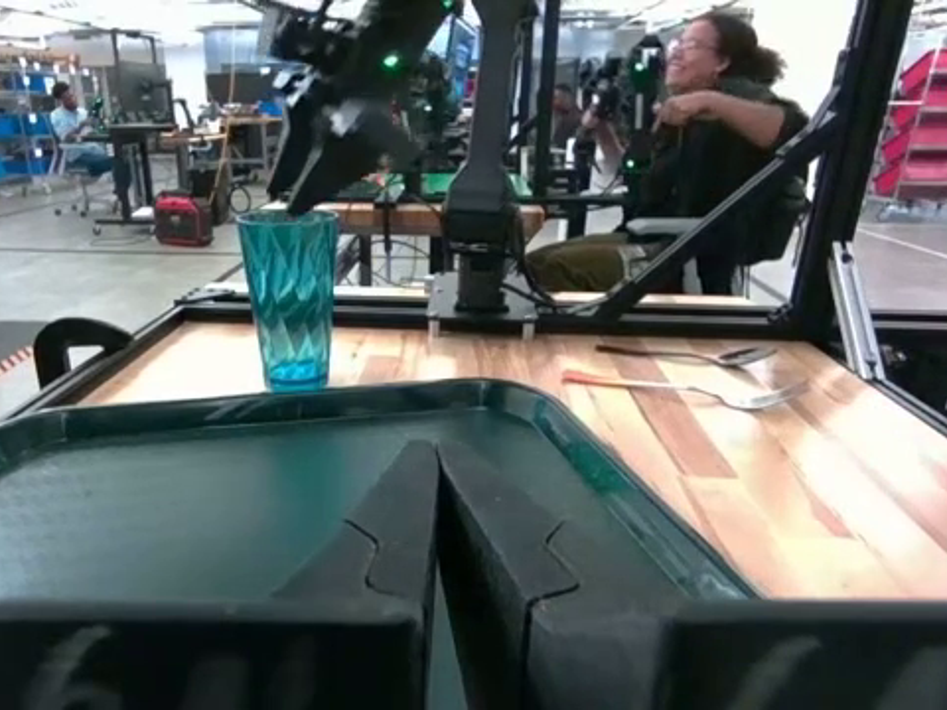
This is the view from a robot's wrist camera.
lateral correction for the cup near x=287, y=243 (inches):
3.4 left
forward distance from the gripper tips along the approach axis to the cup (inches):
16.4
